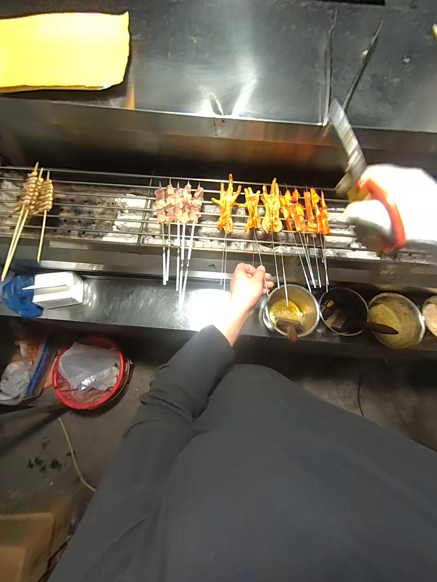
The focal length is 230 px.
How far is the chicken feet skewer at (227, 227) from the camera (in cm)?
52.7
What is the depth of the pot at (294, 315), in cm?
63.2
